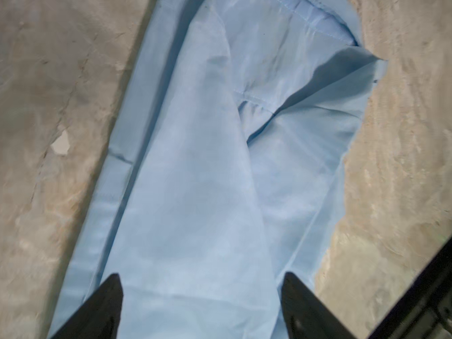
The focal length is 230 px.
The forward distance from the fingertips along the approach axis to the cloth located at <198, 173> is 0.114 metres.
